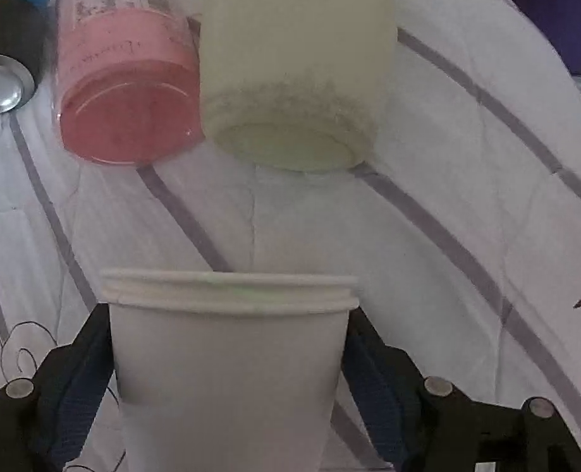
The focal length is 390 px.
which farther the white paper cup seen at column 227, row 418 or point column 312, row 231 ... point column 312, row 231
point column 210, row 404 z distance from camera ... 8 centimeters
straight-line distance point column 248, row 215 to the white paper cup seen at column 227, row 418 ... 9 centimeters
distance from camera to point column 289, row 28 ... 10 centimeters
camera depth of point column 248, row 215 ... 15 centimeters
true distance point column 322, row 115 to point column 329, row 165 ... 3 centimeters
